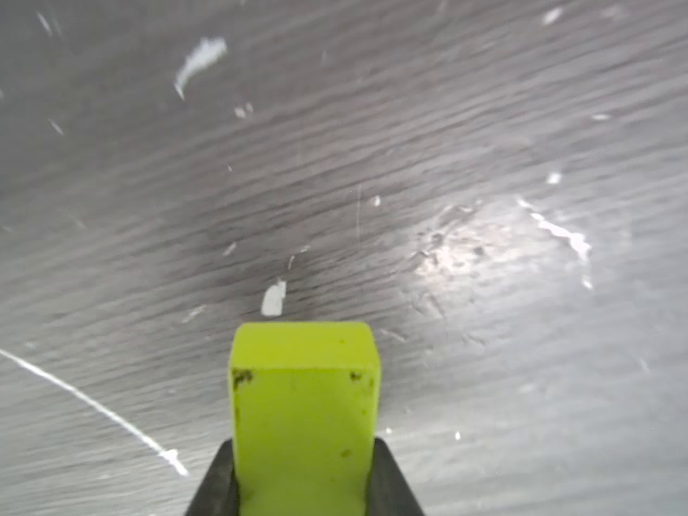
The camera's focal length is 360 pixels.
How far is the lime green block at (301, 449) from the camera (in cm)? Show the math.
True size ≈ 2.9 cm
Edges: (233, 449), (371, 449)
Size in the image = 371 - 233 = 138 px
Depth = focal length · true size / size in the image = 360 · 2.9 / 138 = 7.6 cm
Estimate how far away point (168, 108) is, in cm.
9.1
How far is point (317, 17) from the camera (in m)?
0.083
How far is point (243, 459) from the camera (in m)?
0.076
